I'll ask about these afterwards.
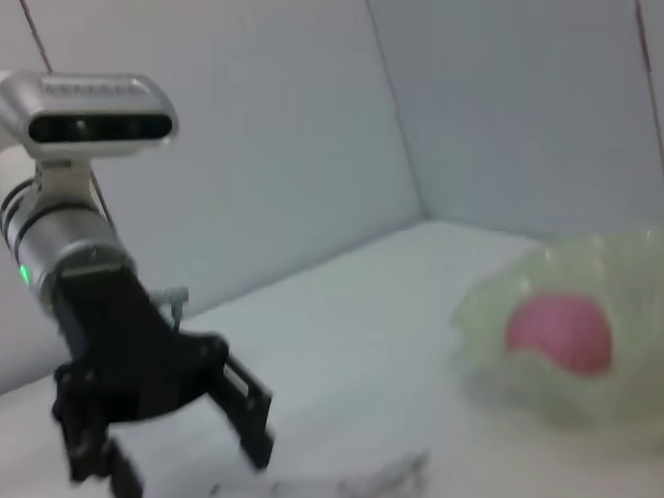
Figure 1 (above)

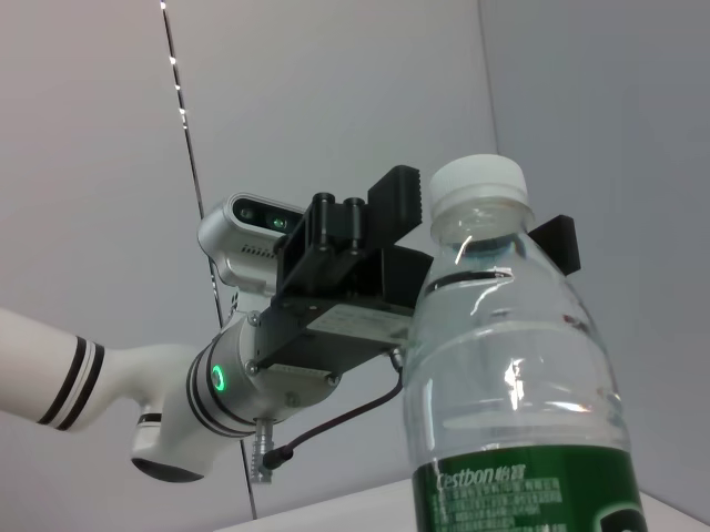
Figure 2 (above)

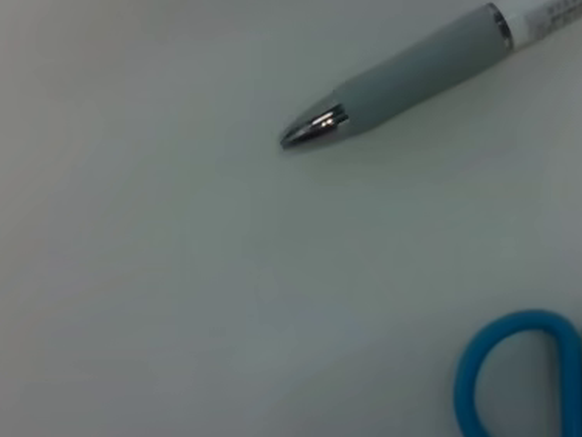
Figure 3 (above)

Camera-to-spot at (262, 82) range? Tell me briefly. Estimated at 21.8 cm.
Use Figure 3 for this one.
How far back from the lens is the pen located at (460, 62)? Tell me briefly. It's about 20.4 cm away.
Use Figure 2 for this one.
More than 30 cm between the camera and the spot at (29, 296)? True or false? true
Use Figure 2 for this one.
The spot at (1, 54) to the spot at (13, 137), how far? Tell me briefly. Looks like 8.3 cm.
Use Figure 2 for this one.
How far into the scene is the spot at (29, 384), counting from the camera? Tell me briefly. The spot at (29, 384) sits about 39.1 cm away.
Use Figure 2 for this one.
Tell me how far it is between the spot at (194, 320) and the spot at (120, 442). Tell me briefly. Best guess: 14.9 cm.
